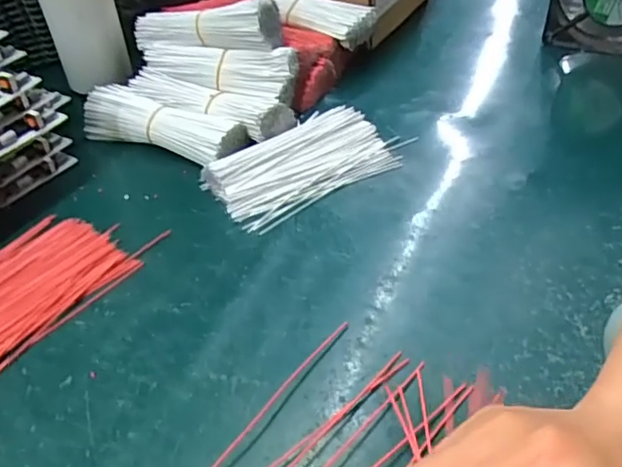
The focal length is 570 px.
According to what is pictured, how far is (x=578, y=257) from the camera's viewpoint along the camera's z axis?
1.226 feet

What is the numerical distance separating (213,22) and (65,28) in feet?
0.46

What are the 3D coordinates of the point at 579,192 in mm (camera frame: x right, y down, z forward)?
(200, -31, 424)

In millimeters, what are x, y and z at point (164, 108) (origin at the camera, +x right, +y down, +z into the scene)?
(-123, -105, 481)

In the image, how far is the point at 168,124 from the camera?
18.50 inches

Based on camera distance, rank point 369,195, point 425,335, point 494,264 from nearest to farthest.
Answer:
point 425,335
point 494,264
point 369,195

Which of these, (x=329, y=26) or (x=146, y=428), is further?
(x=329, y=26)

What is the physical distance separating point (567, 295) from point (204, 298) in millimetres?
226

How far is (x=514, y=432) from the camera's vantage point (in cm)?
20.5

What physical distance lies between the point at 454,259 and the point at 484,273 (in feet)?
0.07

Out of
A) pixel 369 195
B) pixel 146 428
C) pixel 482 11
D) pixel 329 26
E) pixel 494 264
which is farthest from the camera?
pixel 482 11

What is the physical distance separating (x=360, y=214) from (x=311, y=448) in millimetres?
183

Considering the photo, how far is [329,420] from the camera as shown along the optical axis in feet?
0.97

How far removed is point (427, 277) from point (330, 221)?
0.274 feet

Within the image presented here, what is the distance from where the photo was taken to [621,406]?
0.23m

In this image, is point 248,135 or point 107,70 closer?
point 248,135

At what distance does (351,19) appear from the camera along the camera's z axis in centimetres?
54.6

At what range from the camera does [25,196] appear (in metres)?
0.45

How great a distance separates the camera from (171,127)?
0.47 meters

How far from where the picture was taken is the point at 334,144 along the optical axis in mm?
474

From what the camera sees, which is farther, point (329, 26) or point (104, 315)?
point (329, 26)

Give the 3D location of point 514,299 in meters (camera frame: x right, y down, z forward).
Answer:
(0.126, 0.041, 0.355)

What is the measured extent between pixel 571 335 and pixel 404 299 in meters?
0.10
